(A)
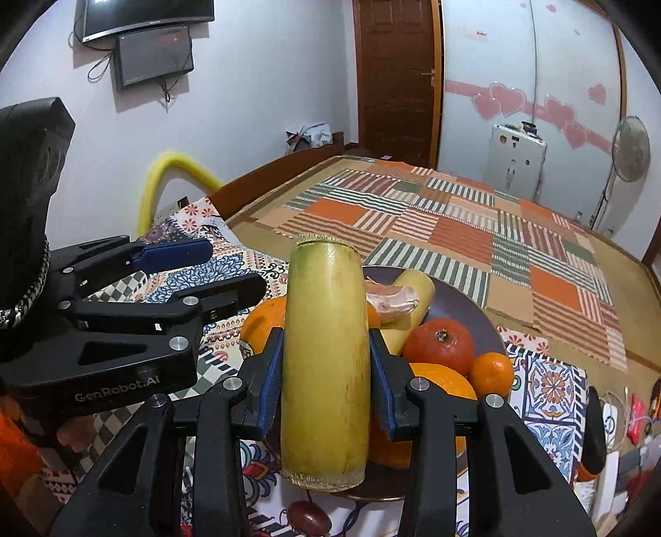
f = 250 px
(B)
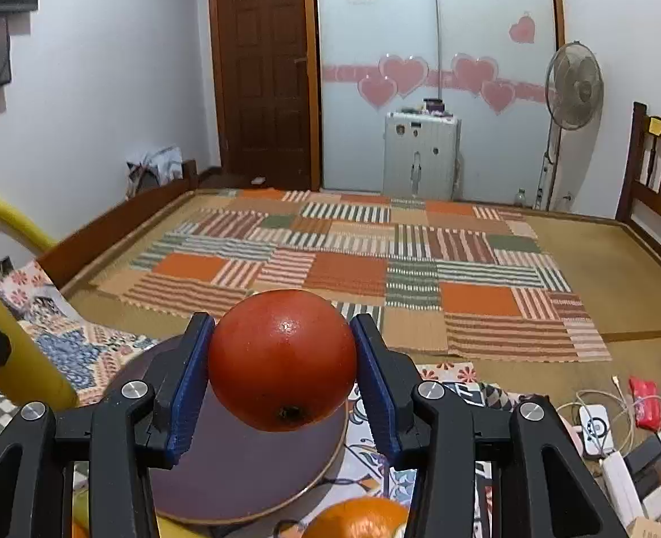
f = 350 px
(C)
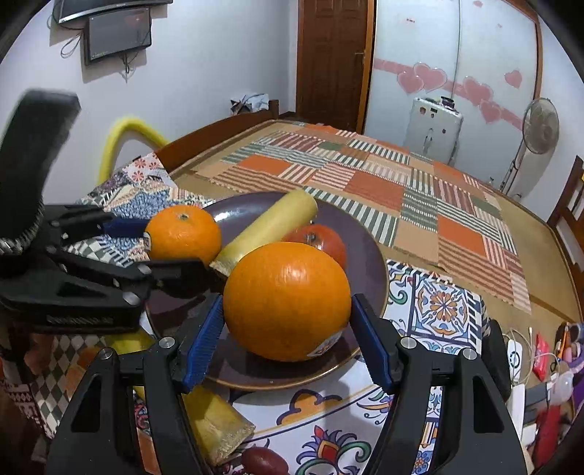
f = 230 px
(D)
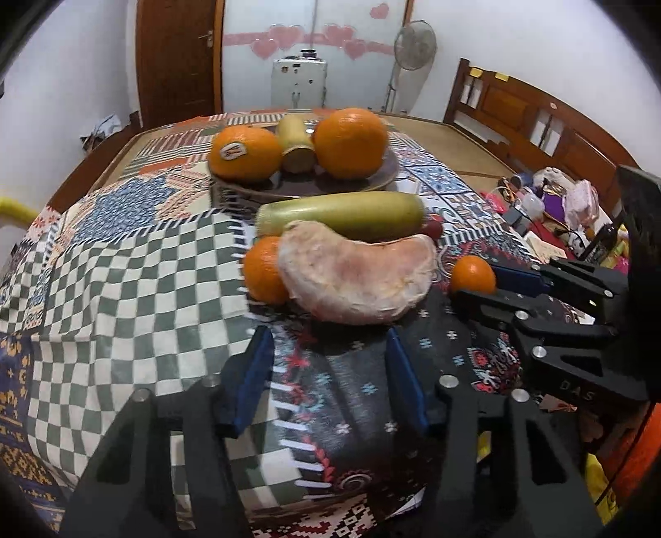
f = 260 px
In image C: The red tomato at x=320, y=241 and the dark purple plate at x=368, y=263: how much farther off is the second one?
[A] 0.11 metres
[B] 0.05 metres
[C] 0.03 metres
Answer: [C] 0.03 metres
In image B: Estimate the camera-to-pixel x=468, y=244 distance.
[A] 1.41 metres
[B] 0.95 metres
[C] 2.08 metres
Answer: [B] 0.95 metres
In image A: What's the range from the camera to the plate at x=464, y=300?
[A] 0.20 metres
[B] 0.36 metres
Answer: [A] 0.20 metres
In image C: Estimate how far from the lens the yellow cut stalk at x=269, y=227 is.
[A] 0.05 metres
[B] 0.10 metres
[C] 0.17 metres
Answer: [C] 0.17 metres
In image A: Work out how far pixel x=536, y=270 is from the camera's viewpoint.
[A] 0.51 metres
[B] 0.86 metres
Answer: [A] 0.51 metres
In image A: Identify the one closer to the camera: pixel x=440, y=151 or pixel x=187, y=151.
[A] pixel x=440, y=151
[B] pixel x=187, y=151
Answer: [B] pixel x=187, y=151
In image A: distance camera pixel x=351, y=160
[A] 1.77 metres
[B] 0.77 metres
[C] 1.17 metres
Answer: [C] 1.17 metres
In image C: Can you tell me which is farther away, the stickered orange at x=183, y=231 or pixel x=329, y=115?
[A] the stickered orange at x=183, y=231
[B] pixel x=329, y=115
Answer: [B] pixel x=329, y=115
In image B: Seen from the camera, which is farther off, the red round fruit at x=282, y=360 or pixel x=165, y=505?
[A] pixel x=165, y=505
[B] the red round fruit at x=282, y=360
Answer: [A] pixel x=165, y=505
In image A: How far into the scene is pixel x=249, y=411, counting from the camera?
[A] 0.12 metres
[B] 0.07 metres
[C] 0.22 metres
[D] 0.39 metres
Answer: [B] 0.07 metres
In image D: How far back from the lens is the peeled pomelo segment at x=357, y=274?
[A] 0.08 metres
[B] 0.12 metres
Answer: [B] 0.12 metres
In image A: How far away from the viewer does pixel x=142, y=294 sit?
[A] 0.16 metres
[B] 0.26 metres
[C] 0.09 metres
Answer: [B] 0.26 metres
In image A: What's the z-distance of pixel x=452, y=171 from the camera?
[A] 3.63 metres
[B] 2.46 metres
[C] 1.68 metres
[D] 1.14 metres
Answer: [C] 1.68 metres
